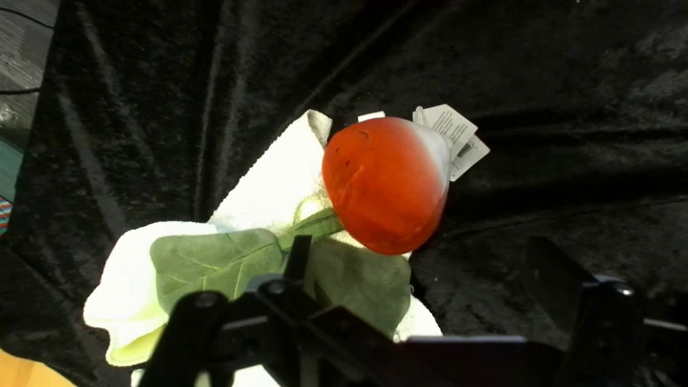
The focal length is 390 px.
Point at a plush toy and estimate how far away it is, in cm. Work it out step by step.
Location: (385, 159)
Opposite edges: (372, 250), (394, 118)
Size in the image = √((394 − 372)² + (250 − 118)²) = 134 px
Physical size ≈ 7.4 cm
Depth = focal length × physical size ÷ size in the image = 390 × 7.4 ÷ 134 = 21.5 cm
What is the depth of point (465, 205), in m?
0.274
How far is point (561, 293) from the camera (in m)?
0.133
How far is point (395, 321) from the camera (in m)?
0.254
